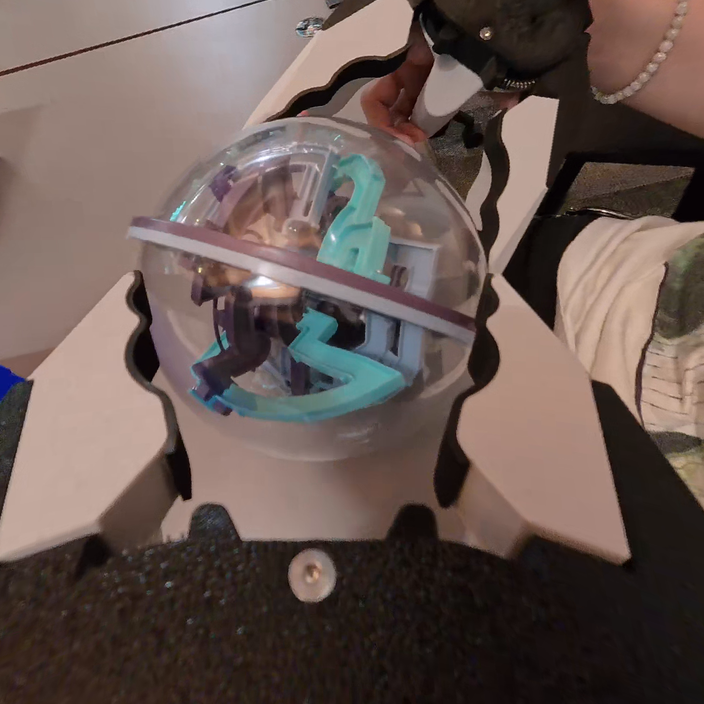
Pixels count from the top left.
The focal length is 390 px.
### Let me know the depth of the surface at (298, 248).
123 millimetres

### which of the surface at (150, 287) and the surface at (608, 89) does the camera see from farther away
the surface at (608, 89)

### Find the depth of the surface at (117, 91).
382 millimetres

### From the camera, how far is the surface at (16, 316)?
297 millimetres

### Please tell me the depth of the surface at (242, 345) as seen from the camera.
125 millimetres

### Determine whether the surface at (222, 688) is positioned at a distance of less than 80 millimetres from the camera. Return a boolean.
true

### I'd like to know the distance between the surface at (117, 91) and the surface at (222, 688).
532 millimetres

